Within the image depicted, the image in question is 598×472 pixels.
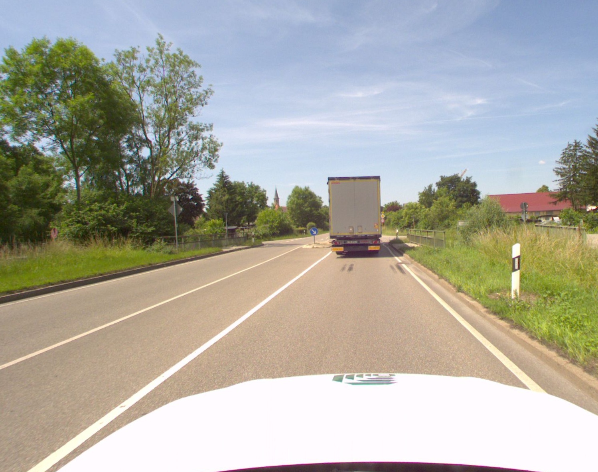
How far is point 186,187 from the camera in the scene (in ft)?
259

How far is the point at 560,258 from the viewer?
24.8 ft

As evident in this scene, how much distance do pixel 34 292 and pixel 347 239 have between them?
47.9 ft

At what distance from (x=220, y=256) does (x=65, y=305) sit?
13.1 meters

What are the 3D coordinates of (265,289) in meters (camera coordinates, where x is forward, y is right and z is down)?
(9.97, -0.73, 1.32)

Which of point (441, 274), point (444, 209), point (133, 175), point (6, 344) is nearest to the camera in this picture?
point (6, 344)

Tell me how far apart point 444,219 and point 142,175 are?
127 ft

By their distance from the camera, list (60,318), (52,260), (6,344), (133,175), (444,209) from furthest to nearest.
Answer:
(444,209) > (133,175) > (52,260) > (60,318) > (6,344)

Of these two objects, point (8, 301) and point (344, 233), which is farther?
point (344, 233)

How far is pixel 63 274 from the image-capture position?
1300cm

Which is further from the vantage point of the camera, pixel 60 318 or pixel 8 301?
pixel 8 301

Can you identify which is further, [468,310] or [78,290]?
[78,290]

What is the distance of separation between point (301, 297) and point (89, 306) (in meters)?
4.40

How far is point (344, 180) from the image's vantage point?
1844 centimetres

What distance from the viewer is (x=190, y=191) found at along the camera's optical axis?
3228 inches

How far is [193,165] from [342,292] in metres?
29.6

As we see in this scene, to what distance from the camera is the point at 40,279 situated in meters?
12.1

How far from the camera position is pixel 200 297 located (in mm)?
9300

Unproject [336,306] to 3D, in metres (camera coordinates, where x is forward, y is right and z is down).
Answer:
(7.54, 0.78, 1.35)

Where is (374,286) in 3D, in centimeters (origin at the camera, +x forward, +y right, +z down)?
(977, 201, 128)

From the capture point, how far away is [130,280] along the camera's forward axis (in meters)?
13.3

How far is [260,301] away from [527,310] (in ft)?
17.0

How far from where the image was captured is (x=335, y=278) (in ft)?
38.2
